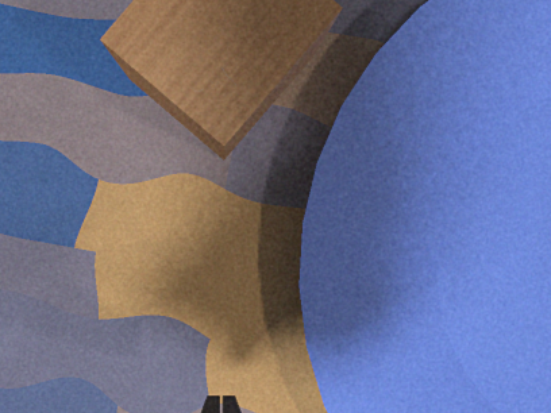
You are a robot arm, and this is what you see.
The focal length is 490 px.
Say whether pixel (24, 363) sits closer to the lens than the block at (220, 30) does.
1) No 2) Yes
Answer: 1
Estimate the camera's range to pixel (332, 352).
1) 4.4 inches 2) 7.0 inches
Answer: 2
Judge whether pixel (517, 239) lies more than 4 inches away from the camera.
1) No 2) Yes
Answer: 2
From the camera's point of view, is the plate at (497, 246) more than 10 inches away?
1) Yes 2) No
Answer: 2
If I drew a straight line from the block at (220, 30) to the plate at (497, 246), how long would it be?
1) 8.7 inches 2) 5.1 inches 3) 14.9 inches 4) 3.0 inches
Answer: 2
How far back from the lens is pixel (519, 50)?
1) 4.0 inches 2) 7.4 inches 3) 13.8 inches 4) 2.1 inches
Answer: 2
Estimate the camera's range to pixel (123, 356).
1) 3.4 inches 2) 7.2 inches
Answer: 2
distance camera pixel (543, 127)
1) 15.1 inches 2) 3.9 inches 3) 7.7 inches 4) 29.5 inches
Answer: 3
